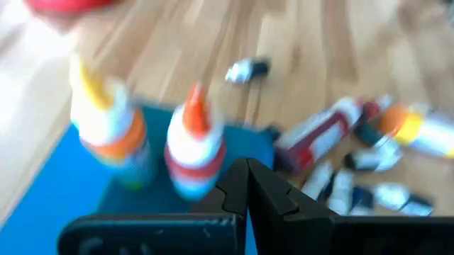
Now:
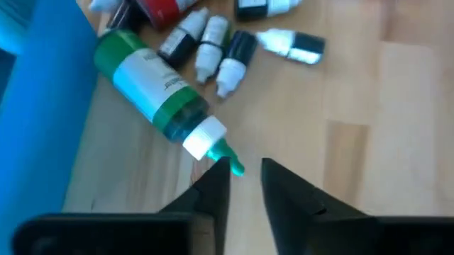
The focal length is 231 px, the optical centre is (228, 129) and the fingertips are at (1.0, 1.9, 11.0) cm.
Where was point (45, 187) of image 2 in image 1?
out of view
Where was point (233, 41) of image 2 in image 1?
[356, 194]
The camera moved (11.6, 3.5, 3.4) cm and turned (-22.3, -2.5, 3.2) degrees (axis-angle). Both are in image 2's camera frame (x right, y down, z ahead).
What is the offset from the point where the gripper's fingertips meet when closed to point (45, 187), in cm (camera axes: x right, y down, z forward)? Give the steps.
Same point in image 1: out of view, so can't triangulate
Estimated depth ≈ 13.6 cm
Right of the camera ≈ -11.0 cm
Down from the camera ≈ 3.5 cm
From the fingertips = (right, down, depth) − fingertips = (-11.0, 3.5, 13.6) − (1.0, 1.9, 11.0) = (-12.0, 1.6, 2.6) cm
Would closing now pinch that exact spot? no
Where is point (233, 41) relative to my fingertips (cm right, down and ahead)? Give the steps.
Same point in image 1: (356, 194)
Lens distortion: small
Without the rotation = (356, 194) rotated by (22.3, 2.5, -3.2) degrees = (367, 95)
Disparity in x = 367 − 233 = 134 px
Pixels from centre = 367 − 228 = 139 px
Depth = (focal length × move right − pixels from centre × move ahead) / disparity = (231 × 11.6 − 139 × 3.4) / 134 = (2679.6 − 472.6) / 134 = 2207 / 134 = 16.5 cm
Right of the camera = (x − centre x) × depth / focal length = (233 − 228) × 16.5 / 231 = 0.4 cm
Down from the camera = (y − centre y) × depth / focal length = (41 − 129) × 16.5 / 231 = -6.3 cm
From the fingertips = (right, down, depth) − fingertips = (0.4, -6.3, 16.5) − (1.0, 1.9, 11.0) = (-0.6, -8.2, 5.5) cm
Would closing now pinch that exact spot? no
